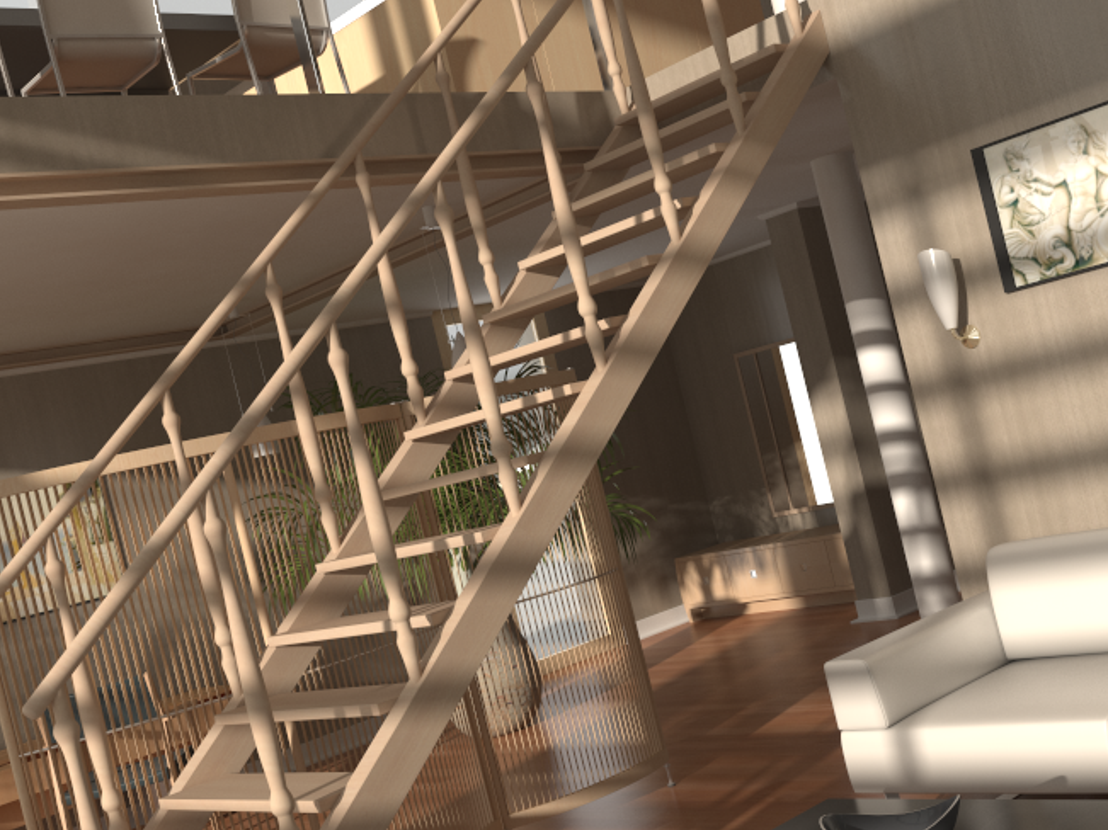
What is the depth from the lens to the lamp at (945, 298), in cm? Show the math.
Opposite edges: (933, 247), (967, 347)
Physical size across the line of sight ≈ 35.6 cm
Apparent size = √((967 − 933)² + (347 − 247)²) = 106 px
Focal length ≈ 1510 px
Depth = focal length × physical size ÷ apparent size = 1510 × 35.6 ÷ 106 = 507.1 cm
